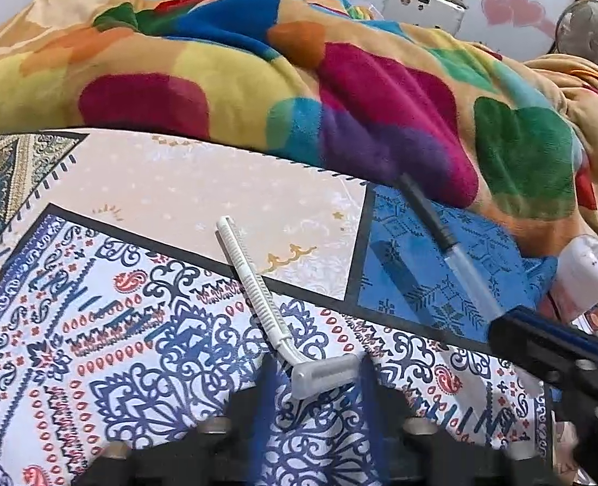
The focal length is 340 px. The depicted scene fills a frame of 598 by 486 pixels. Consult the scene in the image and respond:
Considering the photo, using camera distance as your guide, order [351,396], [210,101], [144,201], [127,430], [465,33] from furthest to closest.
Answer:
[465,33] → [210,101] → [144,201] → [351,396] → [127,430]

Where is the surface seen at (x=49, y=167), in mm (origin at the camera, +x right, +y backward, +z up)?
(-187, -195, 62)

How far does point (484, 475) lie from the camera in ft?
0.178

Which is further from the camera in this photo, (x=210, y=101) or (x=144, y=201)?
(x=210, y=101)

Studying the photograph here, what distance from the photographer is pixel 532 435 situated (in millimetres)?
124

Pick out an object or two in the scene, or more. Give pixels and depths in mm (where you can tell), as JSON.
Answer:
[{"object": "pen", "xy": [442, 248]}, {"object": "fan", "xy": [587, 30]}, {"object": "colourful fleece blanket", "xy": [318, 80], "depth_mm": 281}, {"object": "white disposable razor", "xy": [264, 298], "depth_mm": 151}, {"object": "patterned bedsheet", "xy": [100, 342], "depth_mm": 126}]

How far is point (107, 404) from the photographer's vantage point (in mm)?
109

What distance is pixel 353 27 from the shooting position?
11.34 inches

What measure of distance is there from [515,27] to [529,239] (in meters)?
1.990

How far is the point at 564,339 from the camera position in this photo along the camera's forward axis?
9.3 centimetres

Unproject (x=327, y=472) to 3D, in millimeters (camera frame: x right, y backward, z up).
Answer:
(10, -108, -89)

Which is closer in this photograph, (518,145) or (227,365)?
(227,365)

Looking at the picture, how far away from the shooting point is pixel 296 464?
0.109 m

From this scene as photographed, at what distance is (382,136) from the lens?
0.876 ft

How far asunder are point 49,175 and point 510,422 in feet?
1.082

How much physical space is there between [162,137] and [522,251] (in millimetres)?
341

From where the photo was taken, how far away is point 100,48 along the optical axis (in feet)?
0.823

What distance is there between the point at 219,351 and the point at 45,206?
152 millimetres
